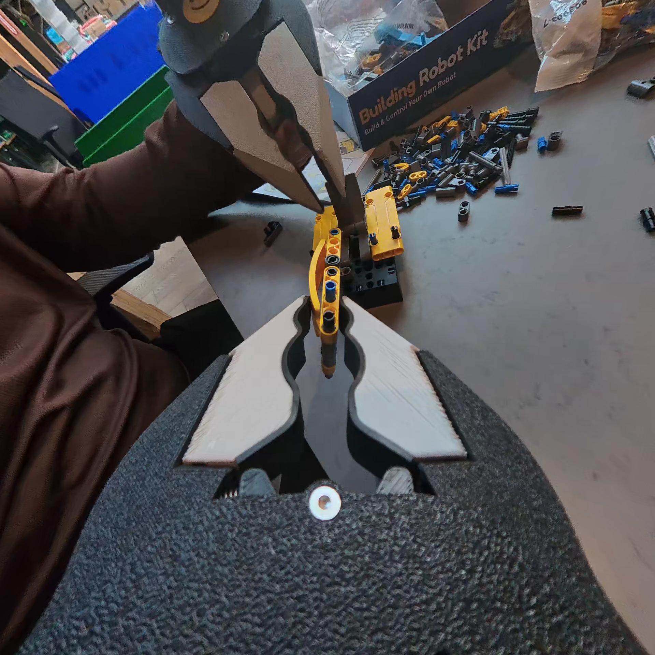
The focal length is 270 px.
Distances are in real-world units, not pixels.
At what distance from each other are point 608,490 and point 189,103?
303mm

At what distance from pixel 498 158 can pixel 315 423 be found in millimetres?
268

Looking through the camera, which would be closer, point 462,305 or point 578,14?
point 462,305

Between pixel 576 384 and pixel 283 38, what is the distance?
251mm

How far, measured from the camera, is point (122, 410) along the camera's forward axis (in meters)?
0.278

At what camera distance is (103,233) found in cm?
33.6

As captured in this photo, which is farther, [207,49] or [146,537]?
[207,49]

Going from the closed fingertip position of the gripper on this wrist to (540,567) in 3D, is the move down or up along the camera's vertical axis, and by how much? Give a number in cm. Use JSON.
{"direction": "down", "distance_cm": 5.5}

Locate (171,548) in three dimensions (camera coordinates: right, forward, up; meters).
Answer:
(-0.026, 0.046, -0.037)

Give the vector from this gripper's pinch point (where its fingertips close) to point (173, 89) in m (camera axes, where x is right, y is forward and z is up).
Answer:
(-0.096, 0.020, 0.135)

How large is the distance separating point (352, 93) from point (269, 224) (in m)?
0.153

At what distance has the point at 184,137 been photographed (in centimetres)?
26.6

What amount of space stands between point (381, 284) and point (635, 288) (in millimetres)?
144

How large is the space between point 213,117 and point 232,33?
0.151 feet

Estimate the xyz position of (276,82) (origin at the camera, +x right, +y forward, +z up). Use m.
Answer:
(-0.029, 0.157, 0.140)

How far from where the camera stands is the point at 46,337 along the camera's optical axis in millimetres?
264

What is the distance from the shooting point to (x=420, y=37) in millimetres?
302

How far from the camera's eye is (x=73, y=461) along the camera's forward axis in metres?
0.239

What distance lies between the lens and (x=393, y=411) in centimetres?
7.5

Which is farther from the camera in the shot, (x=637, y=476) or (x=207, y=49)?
(x=207, y=49)

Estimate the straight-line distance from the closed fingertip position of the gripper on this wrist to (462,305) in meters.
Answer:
0.103

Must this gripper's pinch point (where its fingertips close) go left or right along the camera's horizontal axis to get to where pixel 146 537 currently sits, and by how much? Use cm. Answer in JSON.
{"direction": "left", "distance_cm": 3.3}

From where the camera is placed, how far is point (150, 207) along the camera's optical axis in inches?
12.61

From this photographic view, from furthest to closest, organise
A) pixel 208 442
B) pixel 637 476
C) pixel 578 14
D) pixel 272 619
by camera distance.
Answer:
pixel 578 14 > pixel 637 476 > pixel 208 442 > pixel 272 619

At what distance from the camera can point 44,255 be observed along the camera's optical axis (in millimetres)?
339

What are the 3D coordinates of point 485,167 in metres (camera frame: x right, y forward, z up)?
(0.134, 0.233, 0.136)

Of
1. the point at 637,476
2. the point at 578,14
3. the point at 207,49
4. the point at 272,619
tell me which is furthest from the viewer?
the point at 578,14
